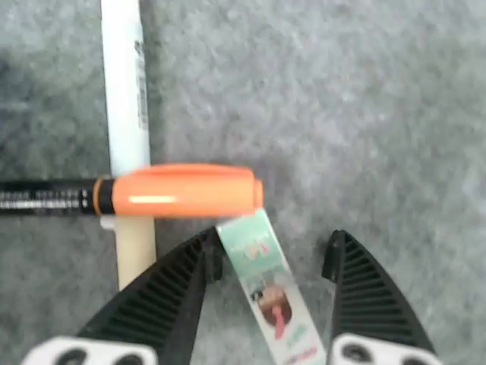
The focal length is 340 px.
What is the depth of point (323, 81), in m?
0.13
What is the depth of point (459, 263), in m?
0.13
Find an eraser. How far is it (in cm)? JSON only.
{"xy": [248, 239], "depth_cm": 12.1}
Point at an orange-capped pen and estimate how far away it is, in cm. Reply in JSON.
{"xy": [181, 190], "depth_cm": 9.9}
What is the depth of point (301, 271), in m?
0.13
